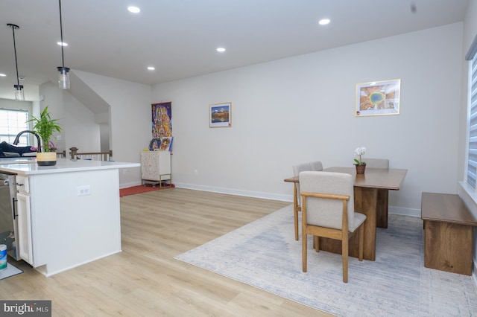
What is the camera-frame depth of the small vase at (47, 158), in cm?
255.3
